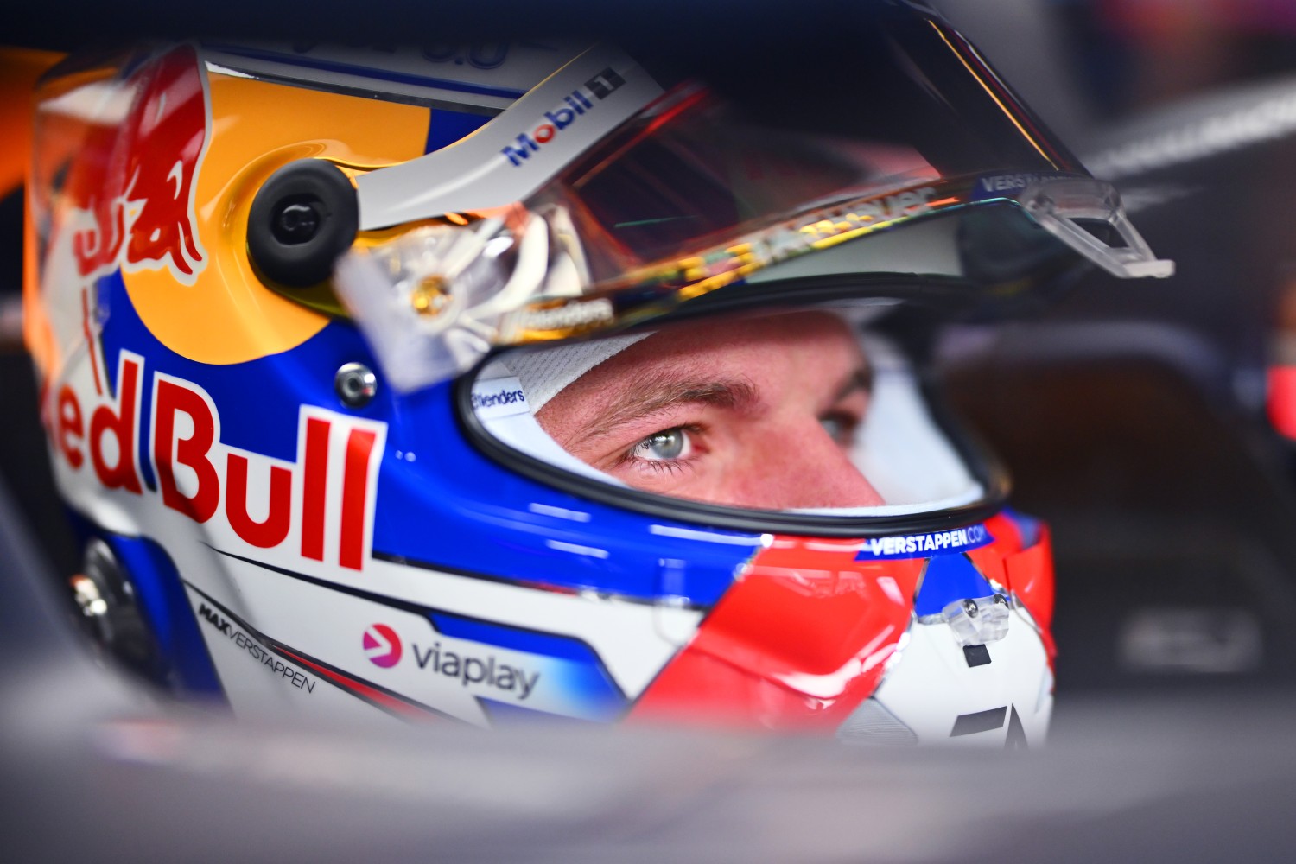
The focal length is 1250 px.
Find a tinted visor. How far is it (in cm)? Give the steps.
Position in the image: (796, 140)
Opposite edges: (528, 202), (1006, 90)
Size in pixels = √((1006 − 528)² + (202 − 90)²) = 491 px
Actual size ≈ 15.5 cm
Depth = focal length × actual size / size in pixels = 1250 × 15.5 / 491 = 39.5 cm
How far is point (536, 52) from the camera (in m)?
0.38
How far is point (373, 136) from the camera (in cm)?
37.0
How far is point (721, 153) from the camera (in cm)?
38.8
